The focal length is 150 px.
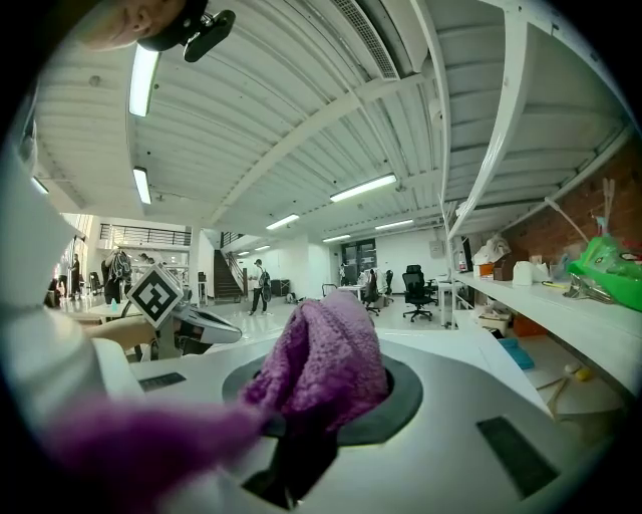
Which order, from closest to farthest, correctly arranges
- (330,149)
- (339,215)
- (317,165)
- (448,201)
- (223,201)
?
(448,201), (330,149), (317,165), (223,201), (339,215)

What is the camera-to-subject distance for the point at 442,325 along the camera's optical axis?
221.9 centimetres

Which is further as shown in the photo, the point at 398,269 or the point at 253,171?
the point at 398,269

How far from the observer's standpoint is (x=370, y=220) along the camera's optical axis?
5.079 meters

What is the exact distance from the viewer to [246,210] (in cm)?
368.9

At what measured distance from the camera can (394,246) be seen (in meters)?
5.246

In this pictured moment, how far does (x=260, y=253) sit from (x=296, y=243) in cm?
155.9

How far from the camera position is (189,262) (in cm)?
324.1

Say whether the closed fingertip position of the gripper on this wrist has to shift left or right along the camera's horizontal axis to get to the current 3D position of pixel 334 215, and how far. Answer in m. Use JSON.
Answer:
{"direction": "right", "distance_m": 0.297}

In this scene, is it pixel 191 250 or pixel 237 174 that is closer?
pixel 237 174

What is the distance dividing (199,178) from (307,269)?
12.899ft

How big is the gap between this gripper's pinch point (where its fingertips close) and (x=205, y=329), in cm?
20.3

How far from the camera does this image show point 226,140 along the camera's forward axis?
1505 mm

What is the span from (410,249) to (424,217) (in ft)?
4.056

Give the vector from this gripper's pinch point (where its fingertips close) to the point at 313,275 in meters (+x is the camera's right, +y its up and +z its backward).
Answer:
(-0.397, -0.536, -5.054)

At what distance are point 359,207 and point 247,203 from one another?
9.688ft

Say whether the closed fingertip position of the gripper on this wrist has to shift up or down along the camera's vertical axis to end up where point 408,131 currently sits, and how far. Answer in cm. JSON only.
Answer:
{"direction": "up", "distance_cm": 178.5}

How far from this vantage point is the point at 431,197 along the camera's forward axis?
3411mm

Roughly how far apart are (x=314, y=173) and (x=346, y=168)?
581 millimetres

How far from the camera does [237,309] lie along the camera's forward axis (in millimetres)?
4275

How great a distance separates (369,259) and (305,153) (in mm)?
4242

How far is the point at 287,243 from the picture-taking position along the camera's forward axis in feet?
17.834

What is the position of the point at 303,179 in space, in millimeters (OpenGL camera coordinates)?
(-419, 1524, -2694)

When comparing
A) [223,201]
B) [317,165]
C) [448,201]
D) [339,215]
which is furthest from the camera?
[339,215]

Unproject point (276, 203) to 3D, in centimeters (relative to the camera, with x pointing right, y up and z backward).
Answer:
(-121.5, 137.3, -353.8)

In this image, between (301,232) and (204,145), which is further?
(301,232)

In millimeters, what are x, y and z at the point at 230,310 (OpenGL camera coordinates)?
(-2958, -1626, -4123)
